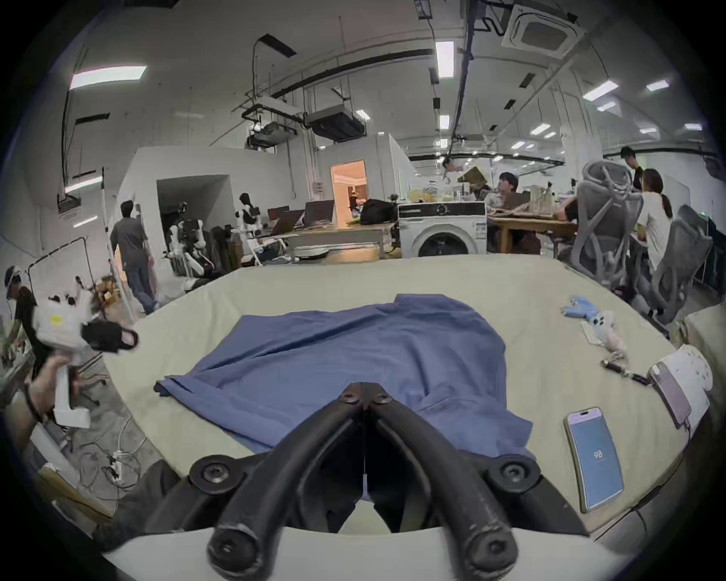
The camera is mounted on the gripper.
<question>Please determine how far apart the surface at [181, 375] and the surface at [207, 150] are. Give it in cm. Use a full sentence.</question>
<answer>The straight-line distance between the surface at [181, 375] and the surface at [207, 150] is 549 centimetres.</answer>
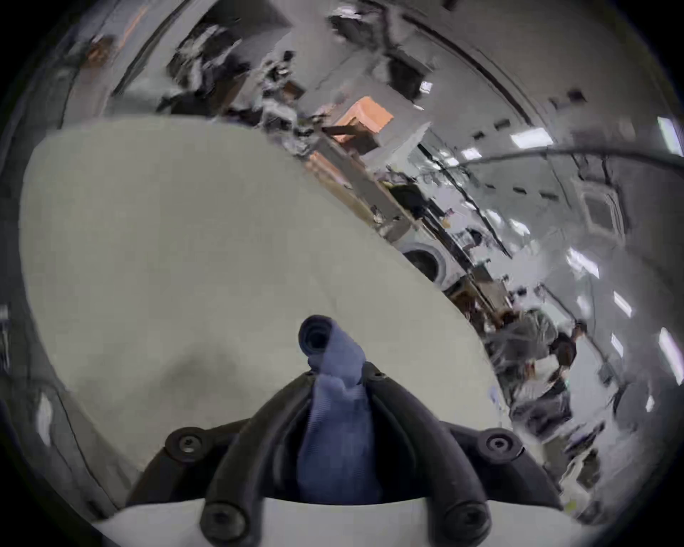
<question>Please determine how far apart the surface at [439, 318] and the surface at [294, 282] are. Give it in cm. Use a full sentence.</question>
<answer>The straight-line distance between the surface at [439, 318] and the surface at [294, 282] is 71 centimetres.</answer>
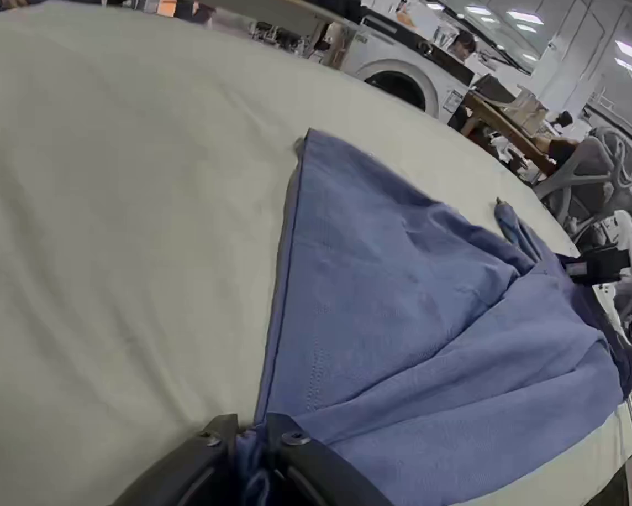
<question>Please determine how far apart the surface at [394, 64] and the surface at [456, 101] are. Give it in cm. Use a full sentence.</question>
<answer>The straight-line distance between the surface at [394, 64] and the surface at [456, 101] is 35 centimetres.</answer>
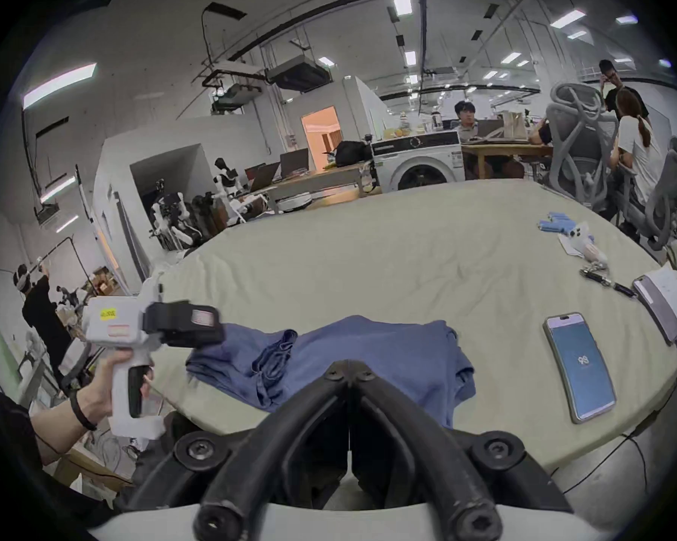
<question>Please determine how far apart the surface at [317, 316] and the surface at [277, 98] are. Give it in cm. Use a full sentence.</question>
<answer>The straight-line distance between the surface at [317, 316] and the surface at [277, 98] is 715 centimetres.</answer>
